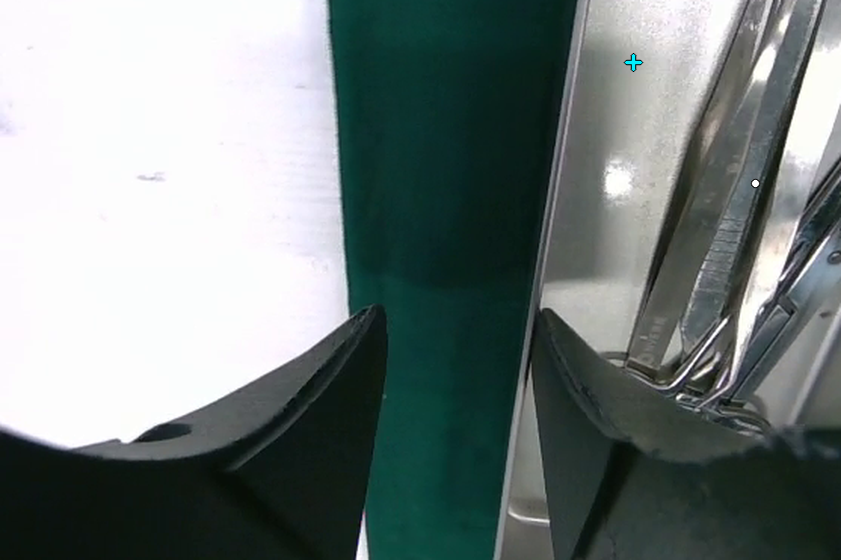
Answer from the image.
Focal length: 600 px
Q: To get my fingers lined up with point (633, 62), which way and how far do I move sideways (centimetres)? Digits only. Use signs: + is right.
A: 3.9
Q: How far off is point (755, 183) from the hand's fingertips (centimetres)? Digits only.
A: 7.8
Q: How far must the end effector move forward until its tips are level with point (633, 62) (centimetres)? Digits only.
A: 3.6
